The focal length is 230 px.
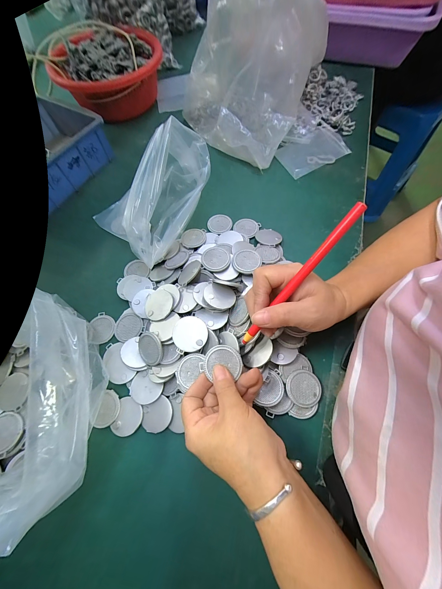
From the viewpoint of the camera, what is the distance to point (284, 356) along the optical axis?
272mm

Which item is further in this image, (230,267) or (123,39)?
(123,39)

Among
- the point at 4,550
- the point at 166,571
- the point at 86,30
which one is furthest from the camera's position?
the point at 86,30

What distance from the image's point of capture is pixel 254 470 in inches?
6.78

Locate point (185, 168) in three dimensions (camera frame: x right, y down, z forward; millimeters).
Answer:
(-53, -188, 345)

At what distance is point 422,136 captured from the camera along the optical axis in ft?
2.919

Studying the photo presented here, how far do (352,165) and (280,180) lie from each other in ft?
0.436

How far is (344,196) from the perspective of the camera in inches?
15.51

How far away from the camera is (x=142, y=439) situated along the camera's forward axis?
26.2 cm

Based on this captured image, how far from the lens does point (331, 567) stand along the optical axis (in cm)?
15.7

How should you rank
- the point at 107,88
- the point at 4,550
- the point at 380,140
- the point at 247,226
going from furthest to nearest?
1. the point at 380,140
2. the point at 107,88
3. the point at 247,226
4. the point at 4,550

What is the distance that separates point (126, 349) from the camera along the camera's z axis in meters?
0.291

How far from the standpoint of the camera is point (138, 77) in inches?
17.69

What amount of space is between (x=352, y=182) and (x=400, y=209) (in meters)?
1.237

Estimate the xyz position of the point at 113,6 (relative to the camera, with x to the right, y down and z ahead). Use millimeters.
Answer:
(-229, -613, 491)

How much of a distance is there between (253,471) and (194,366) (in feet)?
0.384

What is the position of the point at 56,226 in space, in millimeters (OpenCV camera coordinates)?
(-288, -120, 405)

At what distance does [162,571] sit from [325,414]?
222 millimetres

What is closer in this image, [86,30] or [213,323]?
[213,323]

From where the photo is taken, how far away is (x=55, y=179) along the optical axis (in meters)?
0.395

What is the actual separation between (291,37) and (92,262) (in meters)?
0.497

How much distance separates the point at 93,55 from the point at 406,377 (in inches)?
27.00

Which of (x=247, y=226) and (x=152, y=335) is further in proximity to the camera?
(x=247, y=226)
